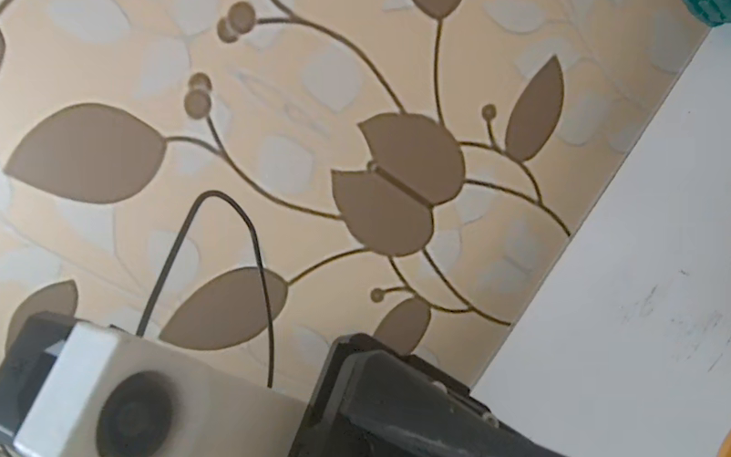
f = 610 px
> How far away does the spot at [376, 295] sit from the point where this was shot? (Unit: mm)
729
> Next: the spot at [681, 437] or the spot at [460, 171], which is closer to the camera?
spot at [681, 437]
> Estimate the camera's range to the spot at [98, 424]. (Unit: mm)
160
> Does the spot at [291, 341] sit beyond the 1200 mm mark from the camera? Return a boolean.
false
